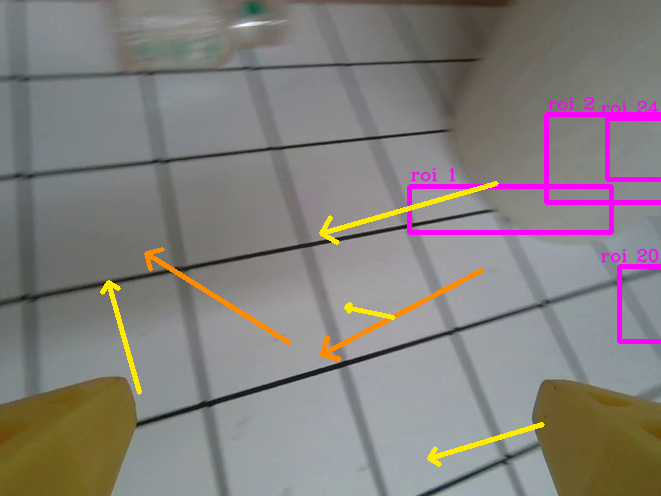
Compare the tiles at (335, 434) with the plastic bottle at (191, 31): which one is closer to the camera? Should be the tiles.
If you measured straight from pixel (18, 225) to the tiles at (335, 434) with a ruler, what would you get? I'd say 27.3 cm.
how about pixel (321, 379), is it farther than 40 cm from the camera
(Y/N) N.
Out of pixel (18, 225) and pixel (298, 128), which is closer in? The nearer one is pixel (18, 225).
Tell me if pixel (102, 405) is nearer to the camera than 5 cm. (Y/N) N.
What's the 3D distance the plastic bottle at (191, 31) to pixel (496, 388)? Best guess: 39.5 cm.
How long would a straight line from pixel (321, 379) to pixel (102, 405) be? About 22.6 cm apart.
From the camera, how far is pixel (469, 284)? Its depth is about 35.9 cm.
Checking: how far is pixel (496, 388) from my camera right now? Its depth is about 32.4 cm.
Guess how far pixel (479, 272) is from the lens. Pixel (479, 272) sits about 36.7 cm away.
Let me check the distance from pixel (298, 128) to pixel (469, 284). That's roughly 21.3 cm.
